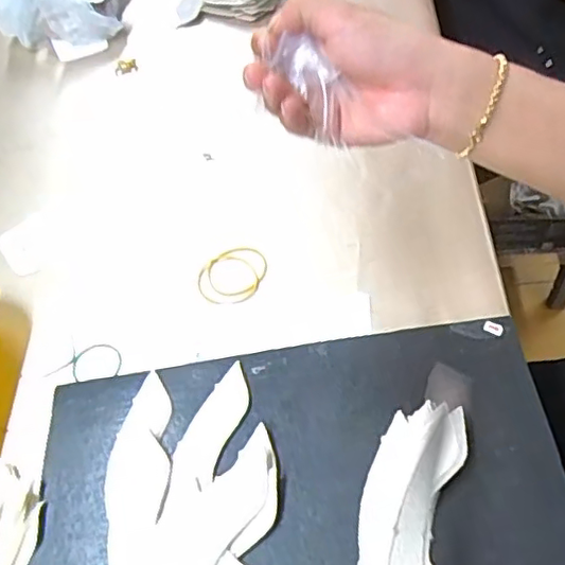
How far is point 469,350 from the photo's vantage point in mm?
402

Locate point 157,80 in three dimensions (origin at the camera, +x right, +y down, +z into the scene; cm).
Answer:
(-12.4, -20.2, 62.9)

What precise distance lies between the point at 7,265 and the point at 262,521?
290 mm

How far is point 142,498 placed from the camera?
37.3 cm

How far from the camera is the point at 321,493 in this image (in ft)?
1.21

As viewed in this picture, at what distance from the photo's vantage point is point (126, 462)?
38.8 cm

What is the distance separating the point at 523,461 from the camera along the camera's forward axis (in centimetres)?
36.0

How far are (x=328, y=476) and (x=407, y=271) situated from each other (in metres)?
0.17

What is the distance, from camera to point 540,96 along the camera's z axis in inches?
13.50

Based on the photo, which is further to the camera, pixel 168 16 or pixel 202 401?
pixel 168 16

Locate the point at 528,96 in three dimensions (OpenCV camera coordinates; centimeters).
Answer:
(13.9, -10.5, 34.1)

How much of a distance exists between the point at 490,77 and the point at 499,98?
0.01 meters

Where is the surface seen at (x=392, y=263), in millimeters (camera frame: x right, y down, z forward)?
(85, -15, 477)

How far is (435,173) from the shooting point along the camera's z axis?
1.617 ft

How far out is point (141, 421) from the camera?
1.311 feet

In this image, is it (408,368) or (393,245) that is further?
(393,245)

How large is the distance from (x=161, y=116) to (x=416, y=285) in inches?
11.84

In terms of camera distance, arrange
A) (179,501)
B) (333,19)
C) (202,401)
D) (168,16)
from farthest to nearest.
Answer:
(168,16)
(202,401)
(179,501)
(333,19)

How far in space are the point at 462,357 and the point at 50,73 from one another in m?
0.49

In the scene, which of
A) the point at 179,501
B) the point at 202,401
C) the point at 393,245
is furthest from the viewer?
the point at 393,245

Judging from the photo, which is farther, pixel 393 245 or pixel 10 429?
pixel 393 245

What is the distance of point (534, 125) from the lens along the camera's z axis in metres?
0.34

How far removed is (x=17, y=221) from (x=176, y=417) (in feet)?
0.79
